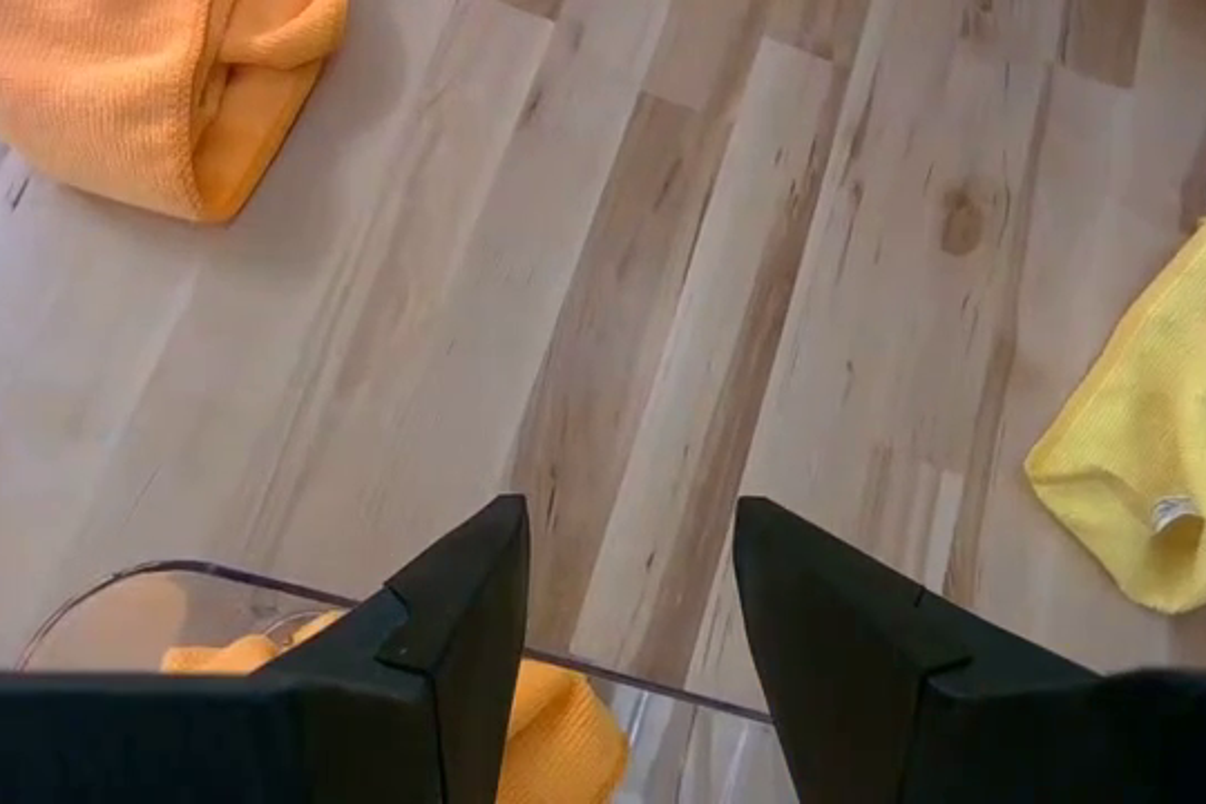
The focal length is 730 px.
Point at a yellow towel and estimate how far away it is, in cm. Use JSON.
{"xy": [1173, 447], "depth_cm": 28.0}
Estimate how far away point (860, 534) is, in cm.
28.2
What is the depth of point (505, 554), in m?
0.083
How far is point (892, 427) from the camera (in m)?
0.293
